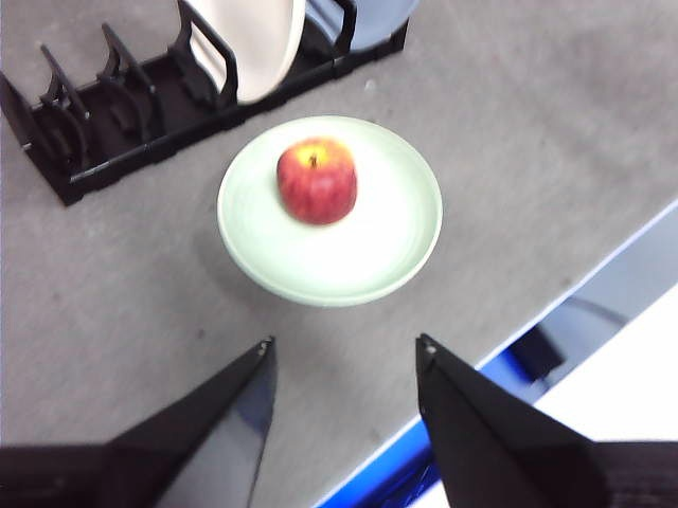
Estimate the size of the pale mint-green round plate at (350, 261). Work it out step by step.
Real size ≈ 20.1 cm
Edges: (217, 211), (441, 211)
Size in the image = 441 - 217 = 224 px
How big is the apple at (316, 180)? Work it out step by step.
Real size ≈ 7.4 cm
Edges: (316, 138), (316, 223)
Size in the image = 223 - 138 = 85 px
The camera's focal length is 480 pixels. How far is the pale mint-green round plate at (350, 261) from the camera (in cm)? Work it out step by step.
Distance from the camera = focal length · real size / size in the image = 480 · 20.1 / 224 = 43.1 cm
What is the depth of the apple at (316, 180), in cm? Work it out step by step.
Distance from the camera = focal length · real size / size in the image = 480 · 7.4 / 85 = 41.8 cm
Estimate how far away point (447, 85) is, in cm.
54.0
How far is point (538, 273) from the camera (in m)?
0.43
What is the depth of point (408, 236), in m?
0.44
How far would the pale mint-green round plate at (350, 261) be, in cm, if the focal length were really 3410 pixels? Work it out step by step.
Distance from the camera = focal length · real size / size in the image = 3410 · 20.1 / 224 = 306.0 cm
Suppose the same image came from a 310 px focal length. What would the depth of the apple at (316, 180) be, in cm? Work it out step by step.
Distance from the camera = focal length · real size / size in the image = 310 · 7.4 / 85 = 27.0 cm
